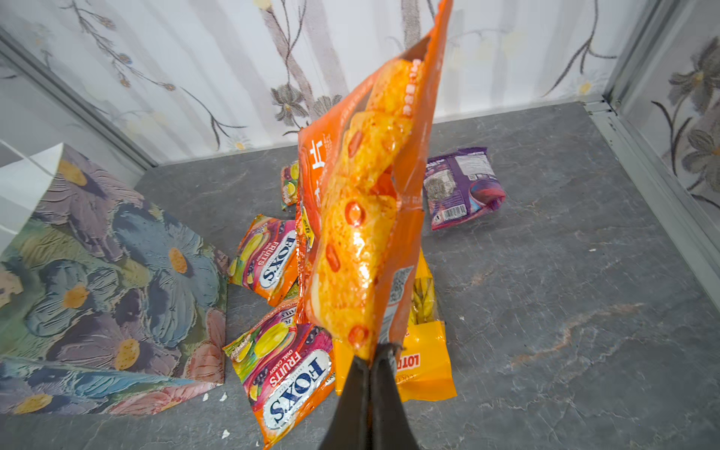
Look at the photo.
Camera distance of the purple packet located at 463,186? Around 41.2 cm.
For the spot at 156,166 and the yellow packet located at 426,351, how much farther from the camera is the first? Around 48.2 cm.
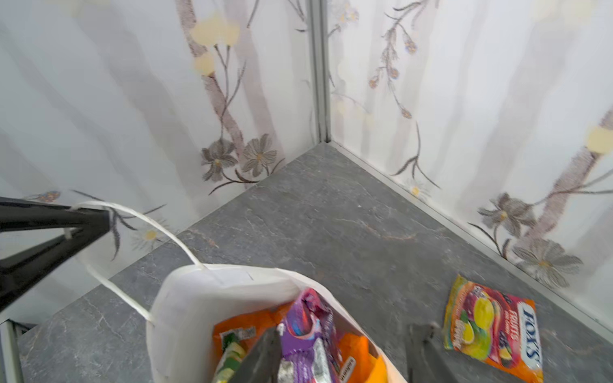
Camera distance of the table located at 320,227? Around 60.0 cm.
